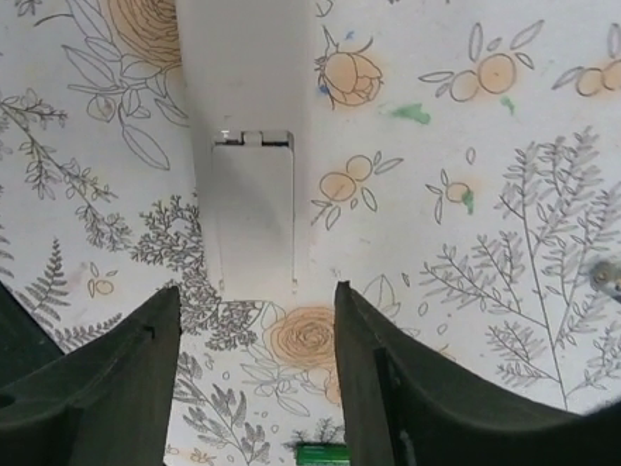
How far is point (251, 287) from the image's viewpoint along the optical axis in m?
0.191

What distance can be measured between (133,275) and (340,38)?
4.68 inches

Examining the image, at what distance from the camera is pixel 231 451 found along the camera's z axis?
0.957 ft

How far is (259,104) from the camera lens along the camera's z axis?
0.495 feet

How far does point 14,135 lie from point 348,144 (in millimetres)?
110

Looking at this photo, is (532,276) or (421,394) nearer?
(421,394)

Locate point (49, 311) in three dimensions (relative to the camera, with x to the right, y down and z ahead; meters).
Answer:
(-0.109, 0.033, 0.223)

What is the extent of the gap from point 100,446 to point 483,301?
0.186 meters

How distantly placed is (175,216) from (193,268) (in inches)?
1.00

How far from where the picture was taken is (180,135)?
7.01 inches

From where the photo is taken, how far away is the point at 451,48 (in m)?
0.166

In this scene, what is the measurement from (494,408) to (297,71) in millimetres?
102

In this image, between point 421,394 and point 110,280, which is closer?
point 421,394

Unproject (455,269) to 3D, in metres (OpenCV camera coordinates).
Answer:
(0.056, 0.014, 0.220)

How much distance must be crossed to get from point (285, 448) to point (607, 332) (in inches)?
6.42

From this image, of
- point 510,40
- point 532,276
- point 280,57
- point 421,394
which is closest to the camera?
point 421,394

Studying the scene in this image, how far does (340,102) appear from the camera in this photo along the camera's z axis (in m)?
0.174

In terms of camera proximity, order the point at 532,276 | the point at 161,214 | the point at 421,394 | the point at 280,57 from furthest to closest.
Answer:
1. the point at 532,276
2. the point at 161,214
3. the point at 280,57
4. the point at 421,394

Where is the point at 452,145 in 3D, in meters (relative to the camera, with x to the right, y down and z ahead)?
(0.046, -0.029, 0.186)

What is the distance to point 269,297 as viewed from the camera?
193 millimetres

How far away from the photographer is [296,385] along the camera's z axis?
260 mm

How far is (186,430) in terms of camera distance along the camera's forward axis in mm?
279

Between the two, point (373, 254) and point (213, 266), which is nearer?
point (213, 266)
